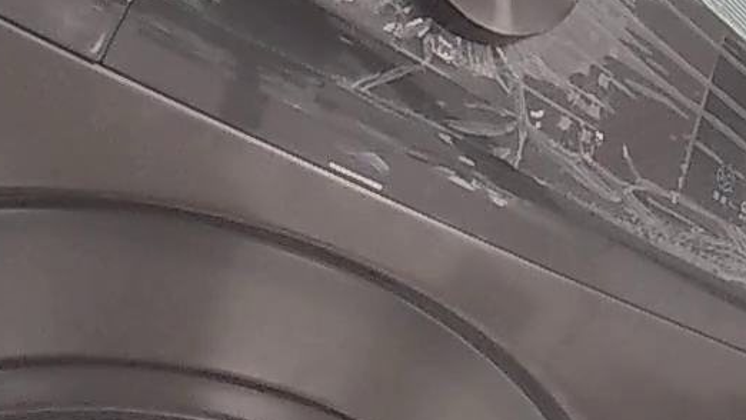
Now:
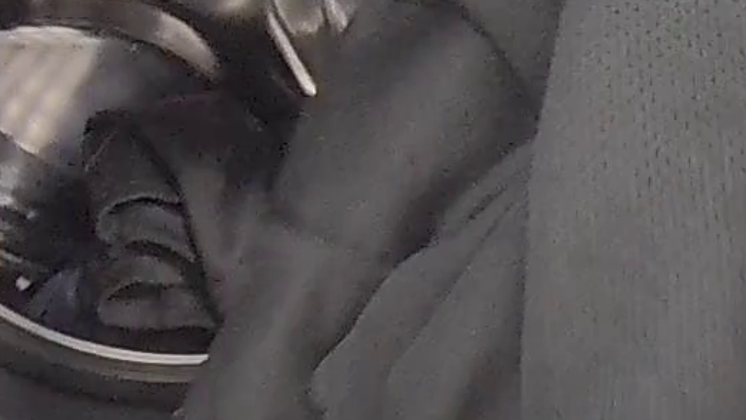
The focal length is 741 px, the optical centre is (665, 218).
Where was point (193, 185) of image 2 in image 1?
out of view
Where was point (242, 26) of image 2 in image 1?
out of view
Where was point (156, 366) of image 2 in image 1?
out of view
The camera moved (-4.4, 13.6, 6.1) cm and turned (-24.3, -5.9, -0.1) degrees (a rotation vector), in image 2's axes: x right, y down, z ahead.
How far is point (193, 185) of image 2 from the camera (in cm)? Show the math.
Match in image 1: out of view, so can't triangulate
Depth ≈ 32.1 cm
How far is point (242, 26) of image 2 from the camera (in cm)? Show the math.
Match in image 1: out of view, so can't triangulate
Depth ≈ 43.1 cm
